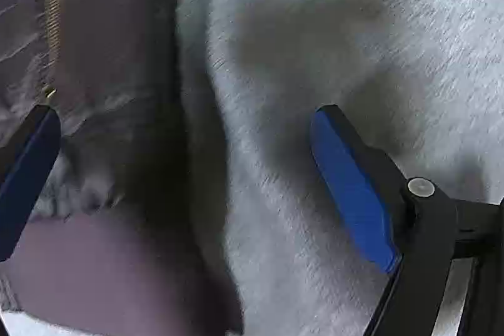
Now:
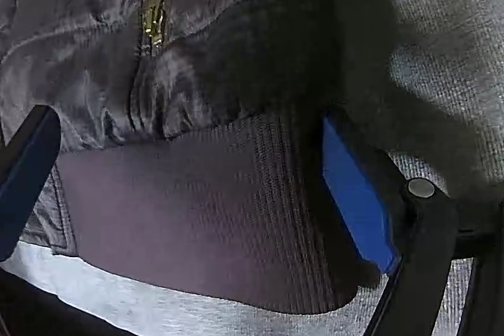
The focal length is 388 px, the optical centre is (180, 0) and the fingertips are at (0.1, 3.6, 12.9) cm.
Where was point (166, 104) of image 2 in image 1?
[58, 191]
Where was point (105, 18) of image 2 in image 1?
[14, 112]
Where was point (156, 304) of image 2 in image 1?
out of view
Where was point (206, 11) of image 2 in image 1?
[83, 113]
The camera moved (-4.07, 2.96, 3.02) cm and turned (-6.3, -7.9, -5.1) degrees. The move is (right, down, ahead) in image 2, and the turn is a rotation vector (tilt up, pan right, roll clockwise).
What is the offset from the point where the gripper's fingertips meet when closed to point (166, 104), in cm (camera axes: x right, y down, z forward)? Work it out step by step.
Match in image 1: (58, 191)
Lens distortion: too large to triangulate
Estimated depth ≈ 13.5 cm
Right of the camera = (x - centre x) · depth / focal length = (166 - 180) · 13.5 / 388 = -0.5 cm
Down from the camera = (y - centre y) · depth / focal length = (104 - 0) · 13.5 / 388 = 3.6 cm
From the fingertips = (right, down, depth) - fingertips = (-0.5, 3.6, 13.5) - (0.1, 3.6, 12.9) = (-0.6, 0.0, 0.6) cm
Would closing now pinch that exact spot? maybe
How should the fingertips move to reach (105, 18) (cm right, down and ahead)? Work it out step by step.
Match in image 1: (14, 112)
Lens distortion: too large to triangulate
Estimated depth ≈ 18.9 cm
Right of the camera = (x - centre x) · depth / focal length = (105 - 180) · 18.9 / 388 = -3.7 cm
Down from the camera = (y - centre y) · depth / focal length = (18 - 0) · 18.9 / 388 = 0.9 cm
From the fingertips = (right, down, depth) - fingertips = (-3.7, 0.9, 18.9) - (0.1, 3.6, 12.9) = (-3.8, -2.7, 6.0) cm
Would closing now pinch that exact spot? no
